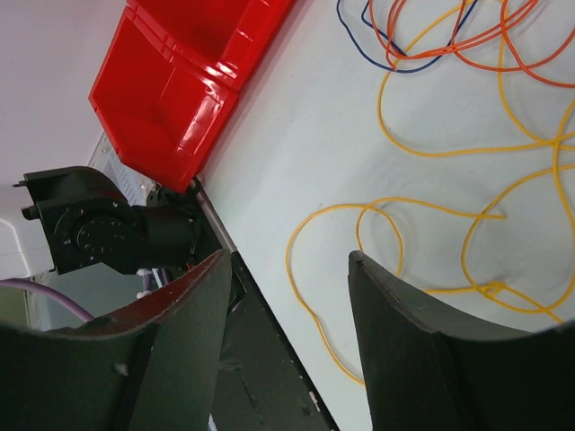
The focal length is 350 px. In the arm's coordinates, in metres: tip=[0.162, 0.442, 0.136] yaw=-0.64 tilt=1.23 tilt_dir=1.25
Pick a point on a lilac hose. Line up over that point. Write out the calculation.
Lilac hose: pixel (14, 283)
Spot straight below the gripper: (403, 270)
Offset right in the picture ≈ -0.237 m
Offset up in the picture ≈ -0.006 m
Picture right, in the arm's axes = (cos(yaw), sin(yaw)) = (cos(-0.64), sin(-0.64)) = (0.802, -0.597)
Picture up, in the arm's axes = (-sin(yaw), cos(yaw)) = (0.597, 0.802)
Move = offset right × picture right + offset up × picture up = -0.237 × (0.802, -0.597) + (-0.006) × (0.597, 0.802) = (-0.194, 0.137) m
New position = tip + move = (0.162, 0.442) + (-0.194, 0.137) = (-0.032, 0.579) m
Distance to move = √((-0.194)² + 0.137²) = 0.237 m
Lined up to begin with (within 0.02 m)? 0.237 ≥ 0.02, so no
